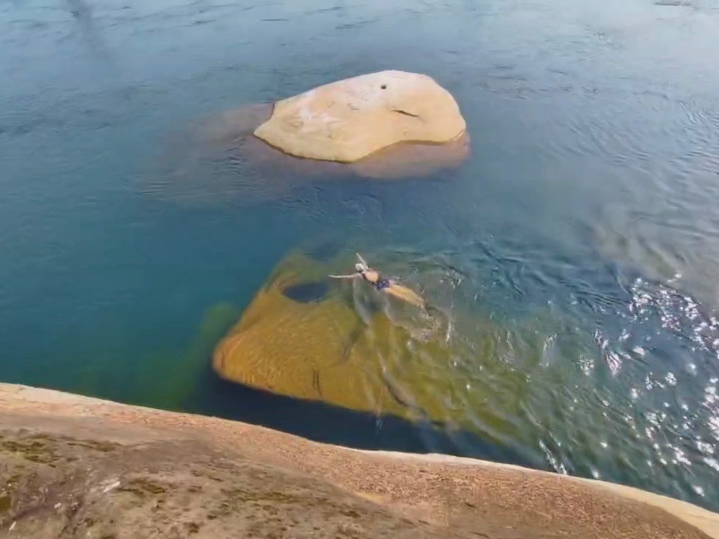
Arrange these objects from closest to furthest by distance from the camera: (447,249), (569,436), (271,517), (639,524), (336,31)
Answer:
(271,517) < (639,524) < (569,436) < (447,249) < (336,31)

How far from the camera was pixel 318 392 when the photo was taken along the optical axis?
9.04 meters

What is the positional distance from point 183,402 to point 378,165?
7880 millimetres

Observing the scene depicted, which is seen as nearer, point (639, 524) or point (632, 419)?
point (639, 524)

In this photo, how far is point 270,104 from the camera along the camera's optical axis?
18195 millimetres

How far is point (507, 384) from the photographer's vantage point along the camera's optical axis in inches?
360

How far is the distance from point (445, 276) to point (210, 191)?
20.0ft

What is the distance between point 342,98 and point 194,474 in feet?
43.3

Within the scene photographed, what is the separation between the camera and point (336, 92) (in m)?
16.3

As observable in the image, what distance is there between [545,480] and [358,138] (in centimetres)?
1065

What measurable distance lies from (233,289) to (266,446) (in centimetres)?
571

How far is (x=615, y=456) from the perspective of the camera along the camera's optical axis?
8.07m

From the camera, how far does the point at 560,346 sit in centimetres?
979

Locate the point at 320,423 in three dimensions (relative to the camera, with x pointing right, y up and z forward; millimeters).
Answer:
(-551, -2184, 8745)

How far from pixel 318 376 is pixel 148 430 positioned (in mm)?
3626

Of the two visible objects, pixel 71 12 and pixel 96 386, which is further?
pixel 71 12

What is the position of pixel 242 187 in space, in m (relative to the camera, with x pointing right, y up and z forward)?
(-2.72, 1.90, 14.45)

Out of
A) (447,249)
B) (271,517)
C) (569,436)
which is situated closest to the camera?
(271,517)

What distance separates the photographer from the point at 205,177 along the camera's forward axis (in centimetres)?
1479

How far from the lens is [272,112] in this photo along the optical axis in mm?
17214

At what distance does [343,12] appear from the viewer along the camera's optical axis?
26.6 meters

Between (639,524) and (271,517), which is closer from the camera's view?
(271,517)

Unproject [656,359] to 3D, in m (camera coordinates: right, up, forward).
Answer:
(4.67, -1.41, 9.41)
